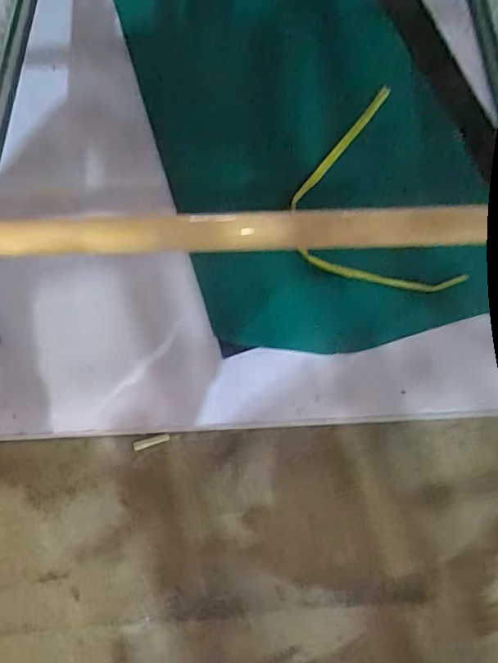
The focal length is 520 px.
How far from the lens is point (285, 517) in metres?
0.603

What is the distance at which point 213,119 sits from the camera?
3.594 ft

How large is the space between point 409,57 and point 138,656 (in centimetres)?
101.4

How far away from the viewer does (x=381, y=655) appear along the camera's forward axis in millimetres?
559

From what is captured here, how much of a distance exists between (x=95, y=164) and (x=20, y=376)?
0.330m

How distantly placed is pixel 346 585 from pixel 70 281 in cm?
50.0

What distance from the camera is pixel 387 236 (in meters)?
0.394

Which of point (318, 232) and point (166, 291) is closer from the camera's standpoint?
point (318, 232)

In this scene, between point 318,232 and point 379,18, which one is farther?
point 379,18

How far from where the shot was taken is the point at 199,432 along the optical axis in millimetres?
632

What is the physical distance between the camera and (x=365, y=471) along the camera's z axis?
61.1 cm

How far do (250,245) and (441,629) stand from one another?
0.469 metres

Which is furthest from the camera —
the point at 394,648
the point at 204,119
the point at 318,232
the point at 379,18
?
the point at 204,119

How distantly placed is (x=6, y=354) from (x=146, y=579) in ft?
1.043

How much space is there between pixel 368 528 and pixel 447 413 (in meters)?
0.162

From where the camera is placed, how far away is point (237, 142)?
1.105m

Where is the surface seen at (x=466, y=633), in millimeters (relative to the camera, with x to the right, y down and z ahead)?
(236, 328, 564)

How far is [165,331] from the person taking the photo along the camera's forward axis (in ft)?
2.064

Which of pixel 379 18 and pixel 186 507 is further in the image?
pixel 379 18

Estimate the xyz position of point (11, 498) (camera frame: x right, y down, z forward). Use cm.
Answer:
(-28.2, 19.8, 61.9)

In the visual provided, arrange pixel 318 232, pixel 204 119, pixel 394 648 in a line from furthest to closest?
pixel 204 119, pixel 394 648, pixel 318 232

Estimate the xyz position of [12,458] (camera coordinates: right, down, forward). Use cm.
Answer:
(-28.7, 15.5, 63.3)

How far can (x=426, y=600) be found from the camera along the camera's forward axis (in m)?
0.571
